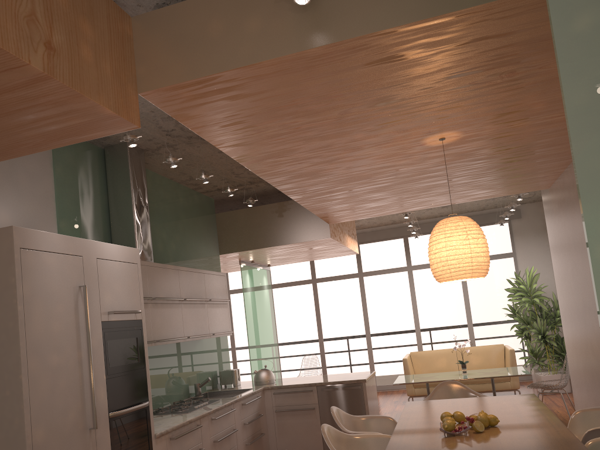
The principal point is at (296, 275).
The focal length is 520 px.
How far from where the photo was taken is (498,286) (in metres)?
10.1

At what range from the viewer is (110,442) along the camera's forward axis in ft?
10.8

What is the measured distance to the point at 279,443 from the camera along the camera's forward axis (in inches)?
233

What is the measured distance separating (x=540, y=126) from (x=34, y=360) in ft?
11.9

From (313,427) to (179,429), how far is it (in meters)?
2.09

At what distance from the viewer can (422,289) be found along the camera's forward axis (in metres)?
10.5

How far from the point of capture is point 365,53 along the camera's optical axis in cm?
239

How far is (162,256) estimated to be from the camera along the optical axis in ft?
18.3

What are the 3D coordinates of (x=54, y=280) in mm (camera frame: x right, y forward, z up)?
(-1412, 3024, -30)

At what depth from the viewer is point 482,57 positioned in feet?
8.39

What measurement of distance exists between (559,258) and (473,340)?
460 cm

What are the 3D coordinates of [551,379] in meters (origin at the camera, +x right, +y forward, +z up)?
(4.10, 8.33, -1.68)

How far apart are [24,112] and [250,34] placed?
3.45 ft

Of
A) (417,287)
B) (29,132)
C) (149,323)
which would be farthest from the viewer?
(417,287)

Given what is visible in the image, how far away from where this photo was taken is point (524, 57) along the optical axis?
2606 mm

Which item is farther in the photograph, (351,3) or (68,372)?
(68,372)

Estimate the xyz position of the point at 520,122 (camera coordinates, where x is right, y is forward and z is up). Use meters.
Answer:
(1.55, 3.56, 1.06)

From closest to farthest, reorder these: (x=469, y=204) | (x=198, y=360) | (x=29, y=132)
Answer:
1. (x=29, y=132)
2. (x=198, y=360)
3. (x=469, y=204)

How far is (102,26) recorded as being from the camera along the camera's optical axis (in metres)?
2.33

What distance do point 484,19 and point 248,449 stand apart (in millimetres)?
4472

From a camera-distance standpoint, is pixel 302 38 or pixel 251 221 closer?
pixel 302 38

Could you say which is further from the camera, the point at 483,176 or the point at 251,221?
the point at 251,221

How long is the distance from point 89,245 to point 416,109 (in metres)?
2.24
